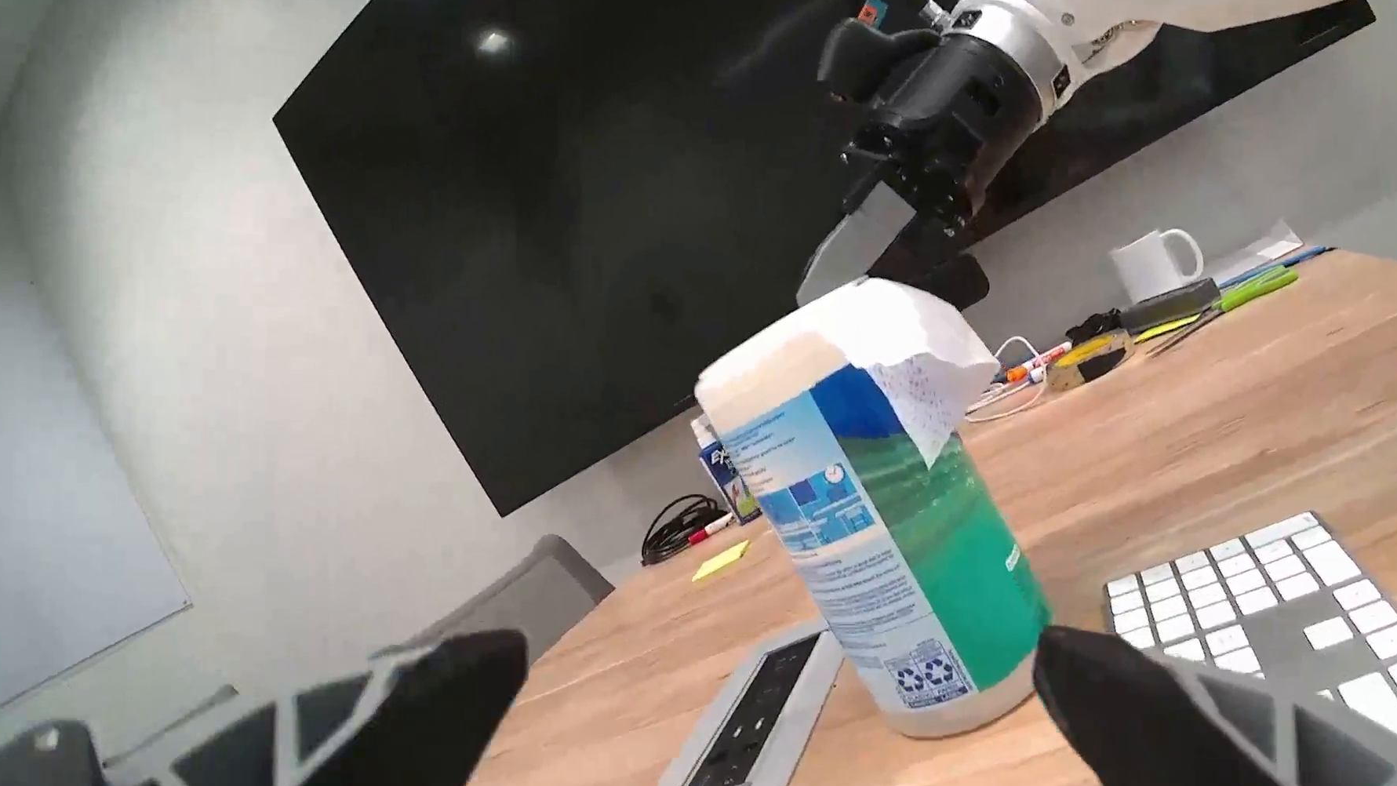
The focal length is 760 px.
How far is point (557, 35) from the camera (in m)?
1.179
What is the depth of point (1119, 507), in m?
0.513
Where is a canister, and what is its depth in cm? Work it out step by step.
Position in the image: (896, 536)
Edges: (801, 306), (1028, 694)
Span in the image = √((1028 - 801)² + (694 - 306)²) = 450 px
Physical span ≈ 21.3 cm
Distance from the camera = focal length · physical span / span in the image = 760 · 21.3 / 450 = 36.0 cm
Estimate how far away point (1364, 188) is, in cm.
102.7
